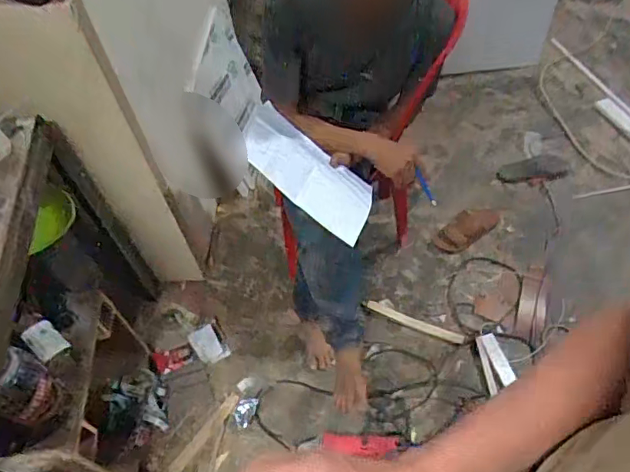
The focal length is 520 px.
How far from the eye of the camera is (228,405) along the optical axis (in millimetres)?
1453

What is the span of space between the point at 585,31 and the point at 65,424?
2280mm

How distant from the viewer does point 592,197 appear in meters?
1.763

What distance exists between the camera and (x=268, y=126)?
3.520 feet

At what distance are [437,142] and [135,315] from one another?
3.976ft

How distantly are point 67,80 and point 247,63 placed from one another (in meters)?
1.122

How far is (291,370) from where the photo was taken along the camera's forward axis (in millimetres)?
1532

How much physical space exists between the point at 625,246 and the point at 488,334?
57.9 centimetres

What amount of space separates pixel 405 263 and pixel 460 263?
184 mm

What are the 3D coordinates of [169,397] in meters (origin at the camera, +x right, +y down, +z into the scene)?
(-0.415, 0.469, 1.484)

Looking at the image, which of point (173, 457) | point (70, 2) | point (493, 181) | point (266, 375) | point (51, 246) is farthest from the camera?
point (493, 181)

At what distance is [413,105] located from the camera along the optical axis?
1381mm

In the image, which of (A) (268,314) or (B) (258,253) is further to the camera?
(B) (258,253)

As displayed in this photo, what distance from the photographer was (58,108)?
1.363 m

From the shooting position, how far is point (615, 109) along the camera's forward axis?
211.3cm

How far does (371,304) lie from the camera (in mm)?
1611

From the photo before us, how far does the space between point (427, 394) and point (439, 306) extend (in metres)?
0.301

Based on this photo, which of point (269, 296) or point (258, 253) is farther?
point (258, 253)

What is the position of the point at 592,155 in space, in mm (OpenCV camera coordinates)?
(1044, -299, 1895)

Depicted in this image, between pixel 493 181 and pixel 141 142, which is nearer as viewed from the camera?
pixel 141 142

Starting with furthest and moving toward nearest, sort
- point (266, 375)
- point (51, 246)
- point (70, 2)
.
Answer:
point (266, 375) > point (51, 246) > point (70, 2)

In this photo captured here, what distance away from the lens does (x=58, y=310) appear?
1200 mm

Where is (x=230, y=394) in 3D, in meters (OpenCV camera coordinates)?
(-0.240, 0.465, 1.478)
